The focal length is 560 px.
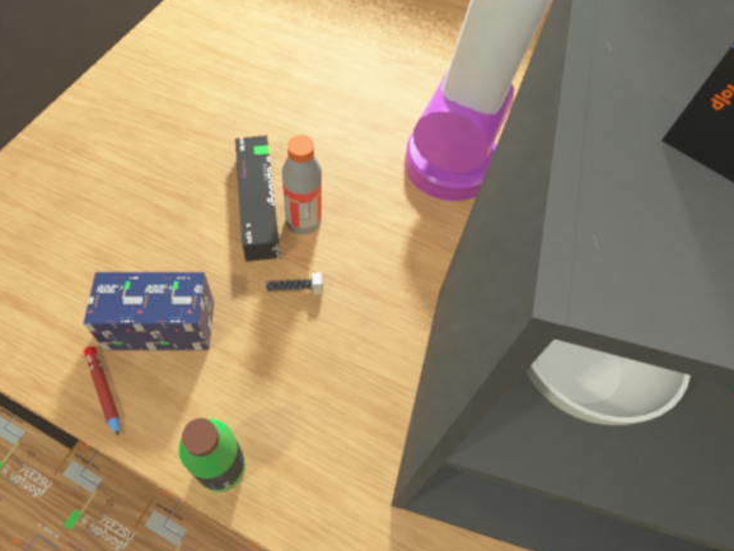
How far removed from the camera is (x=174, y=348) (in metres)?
0.614

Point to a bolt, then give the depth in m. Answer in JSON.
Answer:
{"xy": [297, 284], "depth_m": 0.659}

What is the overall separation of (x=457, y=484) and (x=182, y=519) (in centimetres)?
87.8

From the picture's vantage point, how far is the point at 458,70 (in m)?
0.627

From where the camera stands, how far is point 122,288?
57.7 cm

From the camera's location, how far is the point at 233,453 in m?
0.487

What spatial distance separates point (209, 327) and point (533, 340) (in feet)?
1.583

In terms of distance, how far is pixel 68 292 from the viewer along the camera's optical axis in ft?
2.123

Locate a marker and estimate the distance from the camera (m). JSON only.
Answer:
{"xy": [102, 387], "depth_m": 0.578}

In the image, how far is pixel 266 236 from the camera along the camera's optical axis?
665 mm

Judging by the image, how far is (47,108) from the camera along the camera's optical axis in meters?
0.797

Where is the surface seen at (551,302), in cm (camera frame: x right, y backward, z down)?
(6.3, -19.8, 0.9)

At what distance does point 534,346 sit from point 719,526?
25.6 cm

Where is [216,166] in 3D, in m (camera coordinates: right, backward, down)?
(-0.212, -0.764, -0.154)

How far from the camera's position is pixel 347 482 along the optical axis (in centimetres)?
56.5

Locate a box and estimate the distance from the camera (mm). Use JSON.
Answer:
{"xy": [150, 311], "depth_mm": 566}
